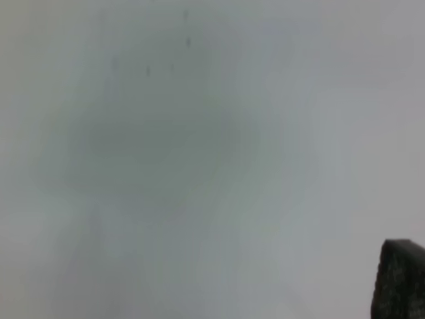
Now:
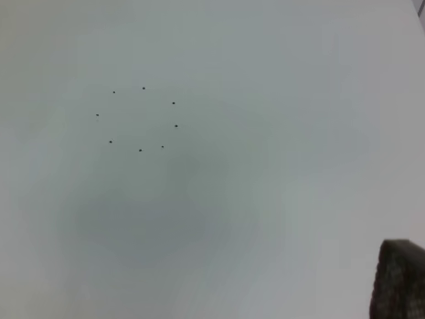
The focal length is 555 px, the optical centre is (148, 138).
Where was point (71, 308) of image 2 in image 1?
[75, 240]
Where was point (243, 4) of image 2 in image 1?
out of view
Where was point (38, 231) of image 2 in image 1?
[38, 157]
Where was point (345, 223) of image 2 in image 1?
[370, 146]
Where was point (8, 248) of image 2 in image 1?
[6, 175]
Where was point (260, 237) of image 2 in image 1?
[276, 162]
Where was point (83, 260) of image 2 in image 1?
[87, 188]
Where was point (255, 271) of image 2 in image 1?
[270, 199]
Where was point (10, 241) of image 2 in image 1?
[8, 168]
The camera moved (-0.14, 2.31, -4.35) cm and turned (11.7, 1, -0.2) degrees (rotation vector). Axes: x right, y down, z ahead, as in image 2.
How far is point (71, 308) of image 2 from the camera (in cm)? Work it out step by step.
In image 1: (75, 240)
Lens distortion: small
Without the rotation = (75, 240) rotated by (-11.7, -1, 0.2) degrees = (60, 364)
Parallax in y = 364 - 308 = 56 px
Pixels from centre = 364 - 138 = 226 px
Depth = (focal length * move down - pixels from centre * move ahead) / parallax = (555 * 2.31 - 226 * (-4.35)) / 56 = (1282.05 - (-983.1)) / 56 = 2265.15 / 56 = 40.4 cm
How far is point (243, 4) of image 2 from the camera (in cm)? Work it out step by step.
In image 1: out of view, so can't triangulate
Depth by eye: about 66.1 cm
